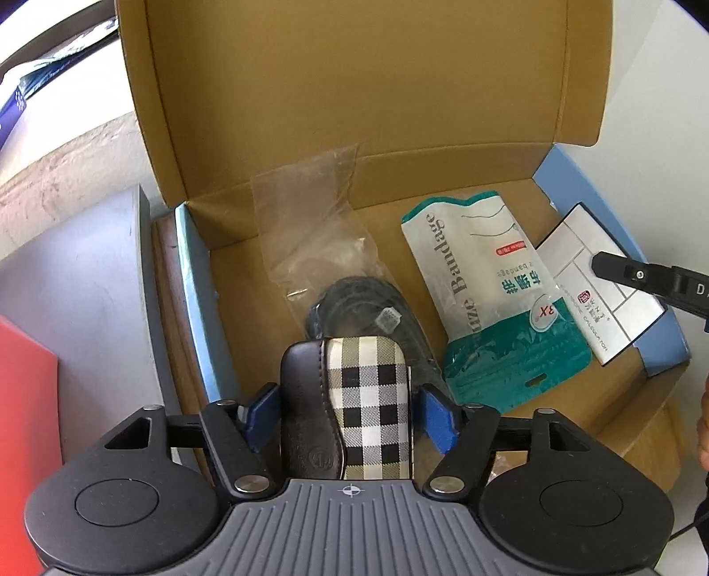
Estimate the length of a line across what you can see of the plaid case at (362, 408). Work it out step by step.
Real span: about 3.2 cm
Edge pixels: (334, 412), (408, 404)
Span in pixels = sqrt((408 - 334)^2 + (412 - 404)^2) = 74 px
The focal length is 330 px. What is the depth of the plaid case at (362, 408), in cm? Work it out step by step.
Distance from the camera = focal length * real span / span in pixels = 330 * 3.2 / 74 = 14.3 cm
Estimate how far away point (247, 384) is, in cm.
18.0
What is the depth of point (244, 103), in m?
0.15
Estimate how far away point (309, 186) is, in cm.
19.0
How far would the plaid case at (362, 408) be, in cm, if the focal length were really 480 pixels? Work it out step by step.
Distance from the camera = focal length * real span / span in pixels = 480 * 3.2 / 74 = 20.8 cm
